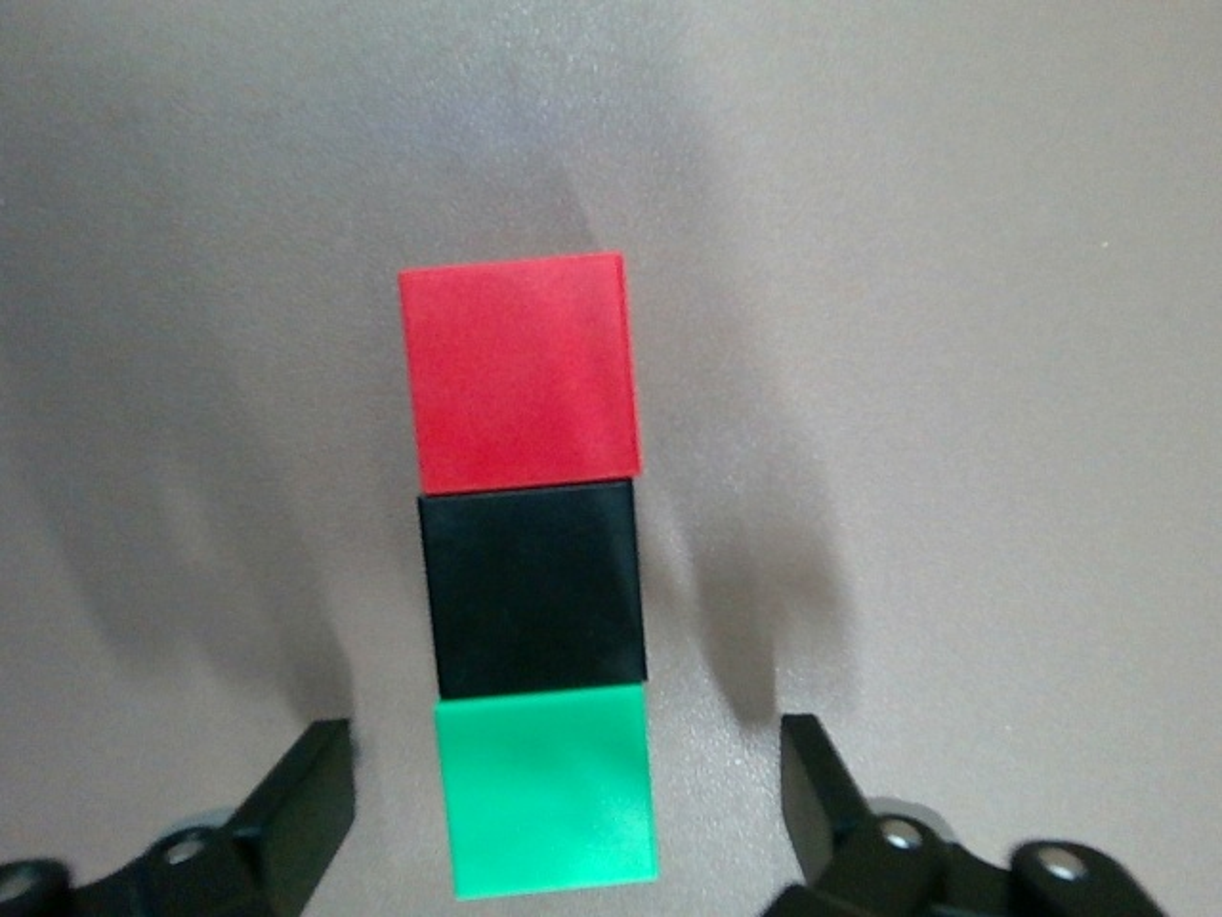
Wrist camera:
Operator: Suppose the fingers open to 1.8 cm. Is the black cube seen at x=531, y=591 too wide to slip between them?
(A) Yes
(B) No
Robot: (A)
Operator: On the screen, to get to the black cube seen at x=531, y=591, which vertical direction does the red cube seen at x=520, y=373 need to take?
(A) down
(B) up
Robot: (A)
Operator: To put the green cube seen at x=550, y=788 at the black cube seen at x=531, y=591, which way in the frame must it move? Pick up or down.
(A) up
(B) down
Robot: (A)
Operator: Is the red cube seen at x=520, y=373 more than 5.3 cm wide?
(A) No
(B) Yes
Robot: (A)
